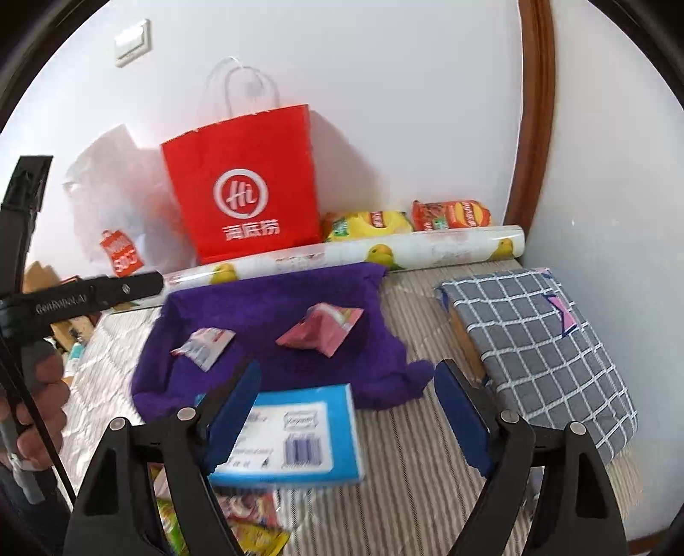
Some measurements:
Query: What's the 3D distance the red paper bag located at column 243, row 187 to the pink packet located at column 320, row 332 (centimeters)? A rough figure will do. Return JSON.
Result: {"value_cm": 24}
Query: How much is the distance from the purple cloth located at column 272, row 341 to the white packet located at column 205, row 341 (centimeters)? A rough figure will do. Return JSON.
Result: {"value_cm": 9}
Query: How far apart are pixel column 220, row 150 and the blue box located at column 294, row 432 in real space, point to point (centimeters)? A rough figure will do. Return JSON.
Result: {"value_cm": 36}
